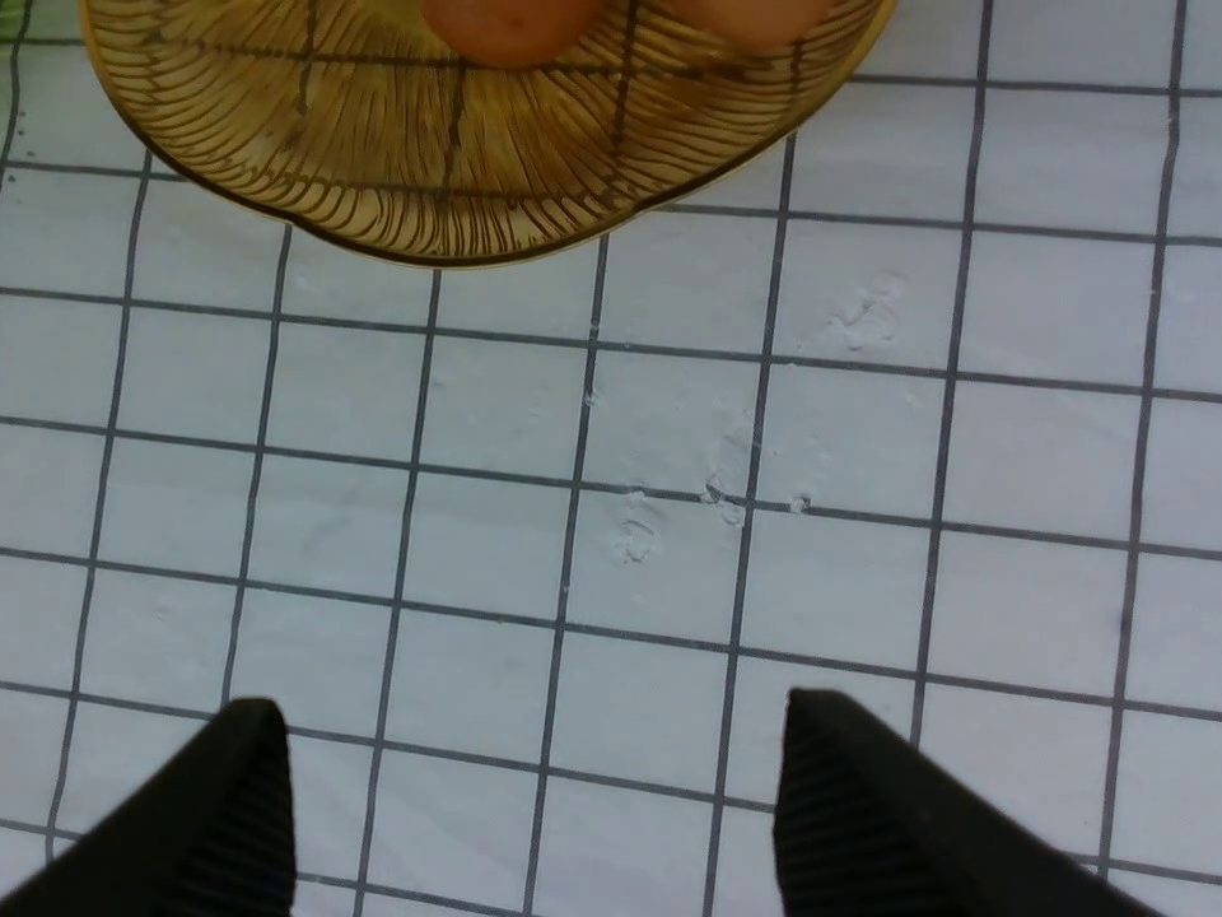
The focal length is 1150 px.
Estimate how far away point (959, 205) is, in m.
0.312
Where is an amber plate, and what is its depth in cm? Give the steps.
Location: (447, 163)
Edge pixels: (136, 133), (788, 133)
Span in the image = 788 - 136 = 652 px
Real span ≈ 17.5 cm
Distance = focal length × real span / span in the image = 1150 × 17.5 / 652 = 30.9 cm
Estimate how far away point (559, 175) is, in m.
0.328
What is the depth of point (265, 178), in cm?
32.8
